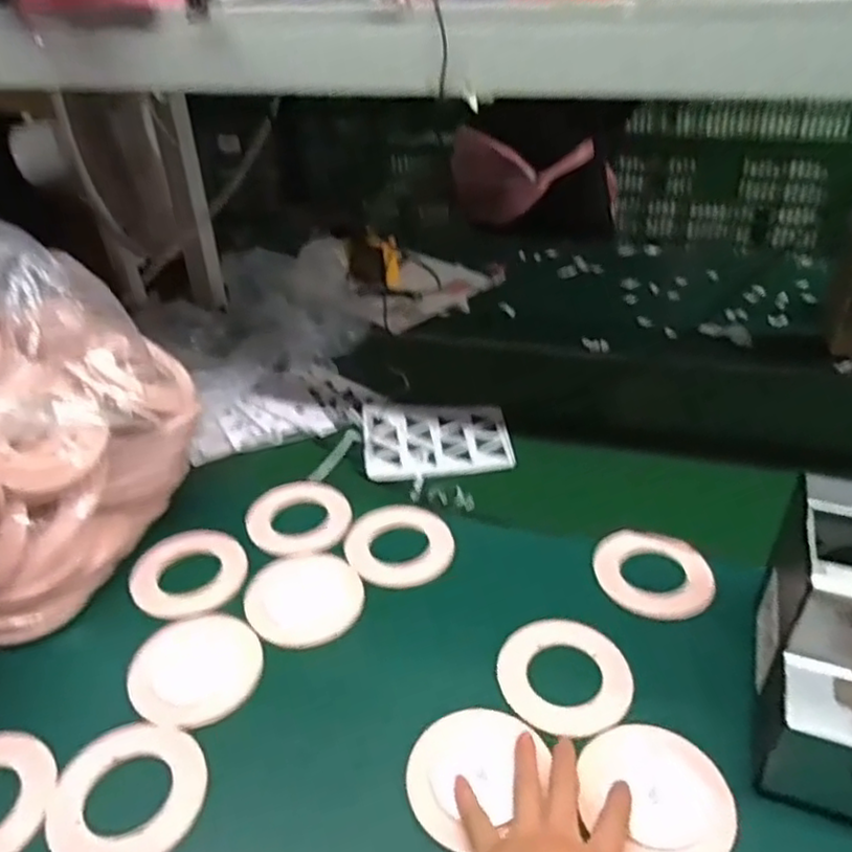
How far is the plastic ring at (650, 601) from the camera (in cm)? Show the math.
Endpoints: (592, 563), (716, 590)
Real size ≈ 11.5 cm
Apparent size = √((716 − 592)² + (590 − 563)²) = 127 px
Focal length ≈ 700 px
Depth = focal length × real size / apparent size = 700 × 11.5 / 127 = 63.4 cm
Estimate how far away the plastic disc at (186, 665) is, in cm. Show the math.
Endpoints: (127, 672), (262, 672)
Real size ≈ 10.9 cm
Apparent size = 262 − 127 = 135 px
Depth = focal length × real size / apparent size = 700 × 10.9 / 135 = 56.5 cm
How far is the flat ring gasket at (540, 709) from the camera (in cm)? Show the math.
Endpoints: (496, 678), (633, 678)
Real size ≈ 10.7 cm
Apparent size = 633 − 496 = 137 px
Depth = focal length × real size / apparent size = 700 × 10.7 / 137 = 54.7 cm
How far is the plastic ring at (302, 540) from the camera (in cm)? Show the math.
Endpoints: (244, 519), (352, 519)
Real size ≈ 10.9 cm
Apparent size = 352 − 244 = 108 px
Depth = focal length × real size / apparent size = 700 × 10.9 / 108 = 70.6 cm
